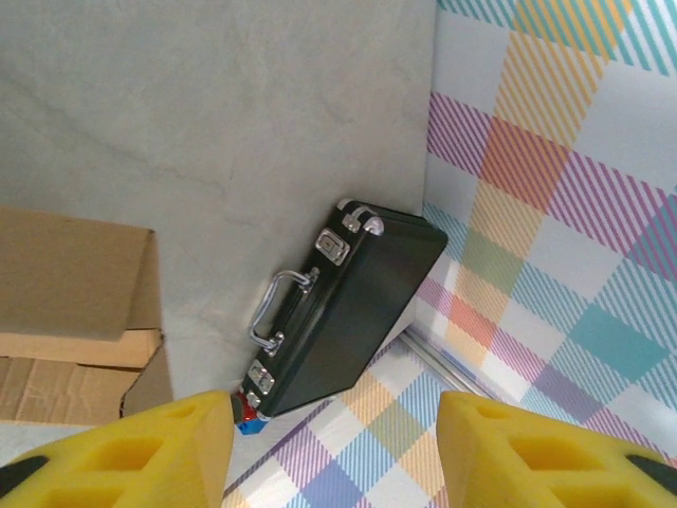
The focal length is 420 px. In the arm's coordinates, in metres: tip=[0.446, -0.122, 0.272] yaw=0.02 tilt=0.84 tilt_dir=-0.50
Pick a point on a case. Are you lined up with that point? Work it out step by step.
Case: pixel (349, 307)
Going straight down, the gripper lands at: (1, 71)
Error right in the picture ≈ 0.187 m
Error up in the picture ≈ -0.311 m
Picture right, in the arm's axes = (cos(yaw), sin(yaw)) = (cos(0.02), sin(0.02)) = (1.000, 0.020)
Picture up, in the arm's axes = (-sin(yaw), cos(yaw)) = (-0.020, 1.000)
Move = error right × picture right + error up × picture up = 0.187 × (1.000, 0.020) + (-0.311) × (-0.020, 1.000) = (0.193, -0.307) m
New position = tip + move = (0.446, -0.122) + (0.193, -0.307) = (0.639, -0.429) m
Length of the move = √(0.193² + (-0.307)²) = 0.363 m
Lined up (within 0.02 m)? 0.363 ≥ 0.02, so no
